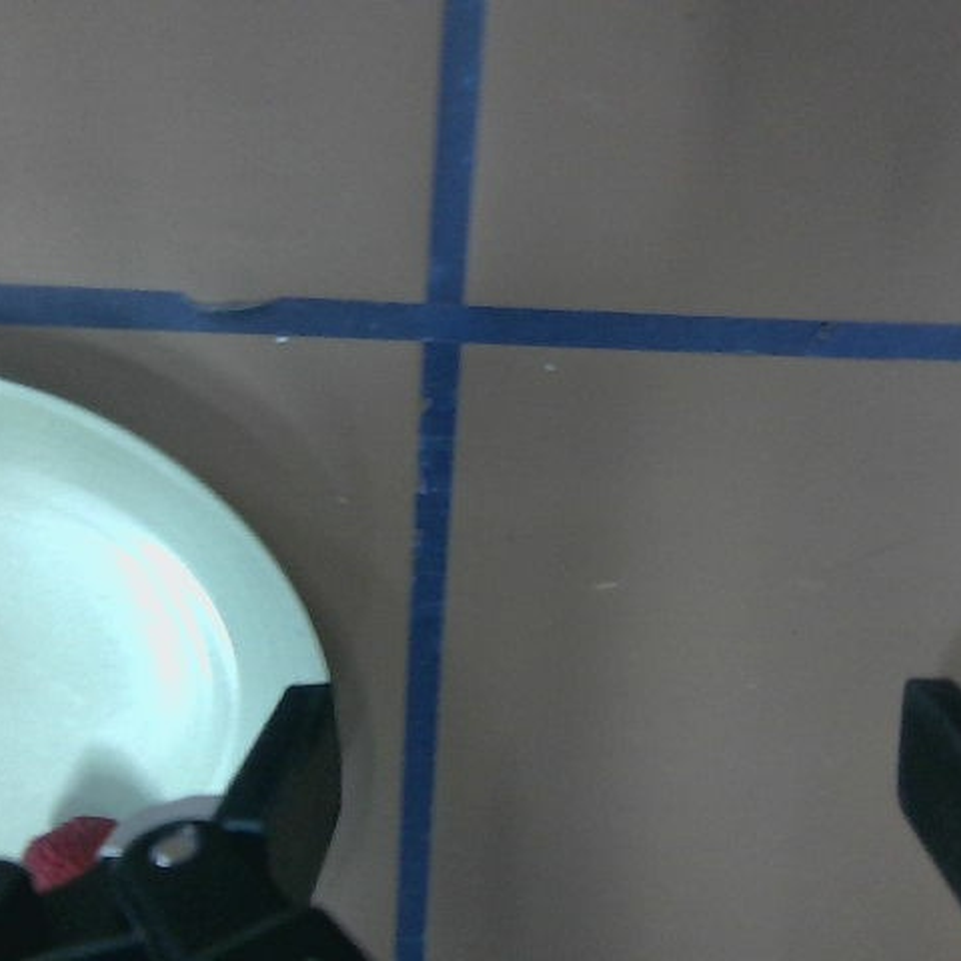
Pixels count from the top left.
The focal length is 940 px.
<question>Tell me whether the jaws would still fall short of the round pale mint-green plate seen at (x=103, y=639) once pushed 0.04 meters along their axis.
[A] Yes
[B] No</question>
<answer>[A]</answer>
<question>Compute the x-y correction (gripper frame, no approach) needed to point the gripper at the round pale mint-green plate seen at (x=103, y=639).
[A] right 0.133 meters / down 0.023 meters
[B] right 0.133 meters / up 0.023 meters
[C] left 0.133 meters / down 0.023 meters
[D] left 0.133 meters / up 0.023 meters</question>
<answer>[C]</answer>
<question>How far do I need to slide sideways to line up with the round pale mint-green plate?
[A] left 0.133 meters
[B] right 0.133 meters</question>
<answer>[A]</answer>
